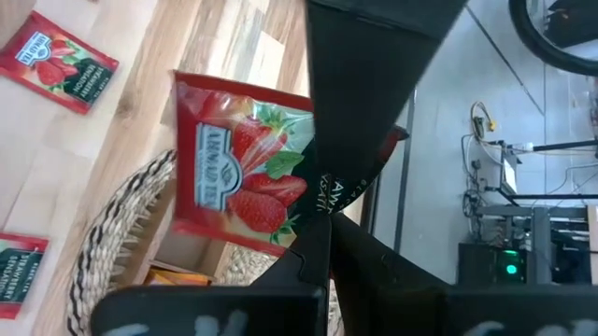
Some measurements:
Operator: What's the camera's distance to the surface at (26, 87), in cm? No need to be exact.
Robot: 27 centimeters.
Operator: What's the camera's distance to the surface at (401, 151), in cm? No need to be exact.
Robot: 211 centimeters.
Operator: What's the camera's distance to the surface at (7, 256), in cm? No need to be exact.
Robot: 25 centimeters.
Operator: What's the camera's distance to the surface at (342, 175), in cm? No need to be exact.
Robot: 9 centimeters.
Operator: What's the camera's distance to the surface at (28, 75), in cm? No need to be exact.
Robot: 27 centimeters.
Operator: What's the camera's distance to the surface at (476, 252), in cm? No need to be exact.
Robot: 240 centimeters.
